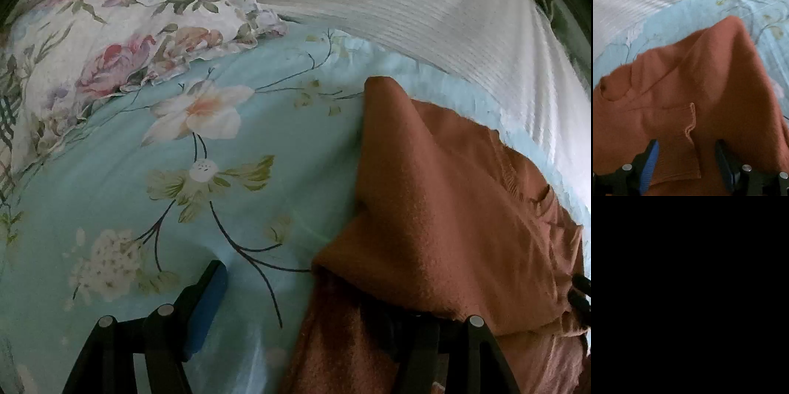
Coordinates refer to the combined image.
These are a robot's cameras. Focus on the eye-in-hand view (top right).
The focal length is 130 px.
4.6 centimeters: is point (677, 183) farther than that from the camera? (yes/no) Yes
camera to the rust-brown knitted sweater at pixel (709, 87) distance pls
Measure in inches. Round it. ~5 inches
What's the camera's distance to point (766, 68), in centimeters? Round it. ~13 centimeters
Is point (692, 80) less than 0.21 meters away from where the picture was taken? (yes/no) Yes
